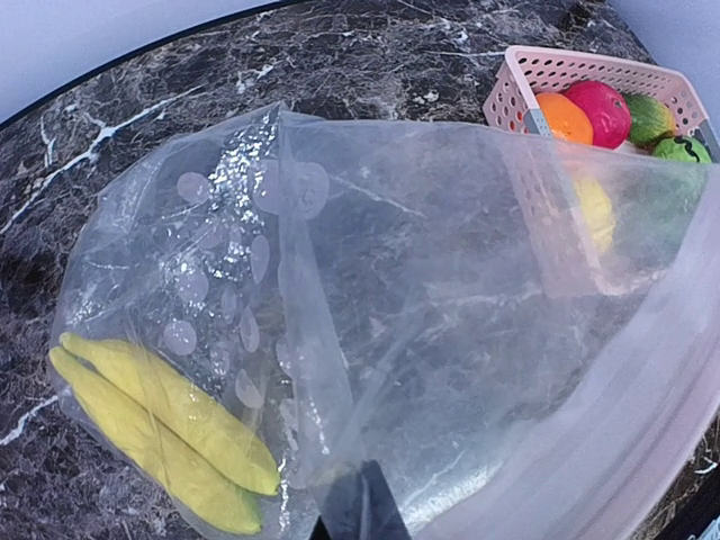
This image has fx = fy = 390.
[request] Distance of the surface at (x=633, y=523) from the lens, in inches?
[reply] 10.2
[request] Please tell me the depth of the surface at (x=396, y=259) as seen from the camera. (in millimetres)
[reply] 301
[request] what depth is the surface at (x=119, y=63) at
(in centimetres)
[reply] 31.4
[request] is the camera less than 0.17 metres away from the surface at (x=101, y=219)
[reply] no
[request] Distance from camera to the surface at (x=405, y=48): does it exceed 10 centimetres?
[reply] yes
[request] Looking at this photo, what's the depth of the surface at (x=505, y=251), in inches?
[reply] 12.1
